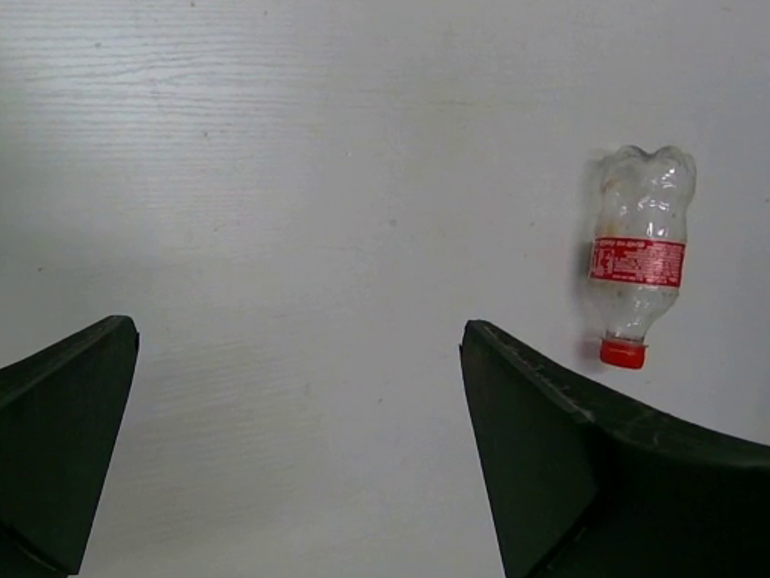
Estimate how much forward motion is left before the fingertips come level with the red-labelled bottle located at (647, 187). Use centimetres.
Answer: To be level with the red-labelled bottle, the gripper must still advance 22.6 centimeters.
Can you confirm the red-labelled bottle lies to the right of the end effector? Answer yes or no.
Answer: Yes
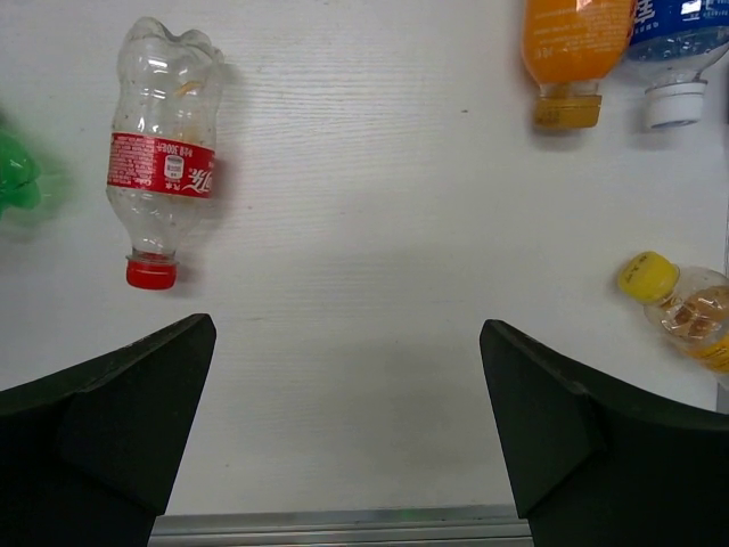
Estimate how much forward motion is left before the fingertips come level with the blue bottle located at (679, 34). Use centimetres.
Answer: To be level with the blue bottle located at (679, 34), the gripper must still advance 19.5 centimeters.
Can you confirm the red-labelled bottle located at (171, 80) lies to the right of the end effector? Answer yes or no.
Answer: No
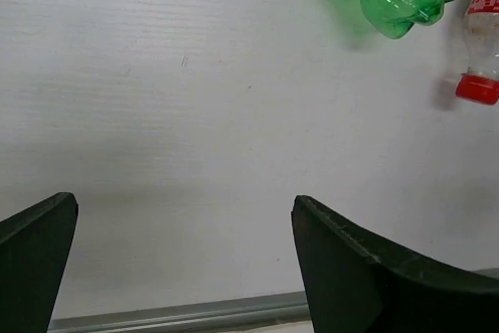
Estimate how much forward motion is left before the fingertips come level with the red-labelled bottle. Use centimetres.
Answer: To be level with the red-labelled bottle, the gripper must still advance 18.2 centimeters.
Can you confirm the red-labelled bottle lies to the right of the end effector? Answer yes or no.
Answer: Yes
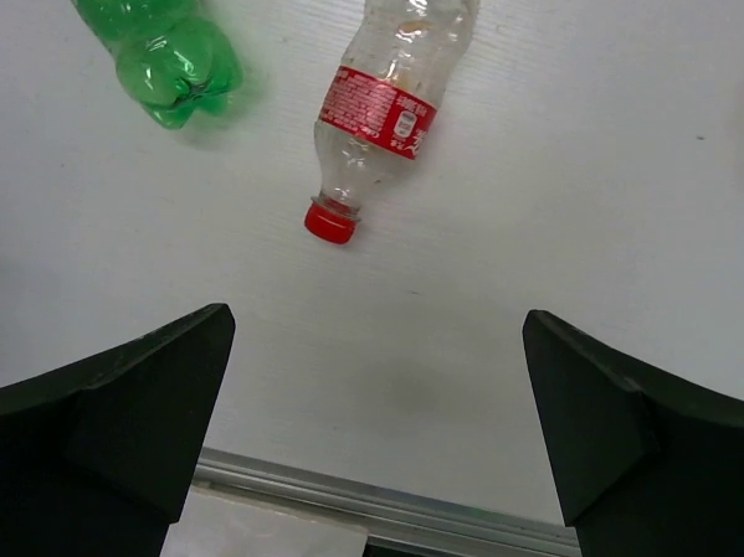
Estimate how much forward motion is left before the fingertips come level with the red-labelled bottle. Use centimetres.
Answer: To be level with the red-labelled bottle, the gripper must still advance 14.5 centimeters.
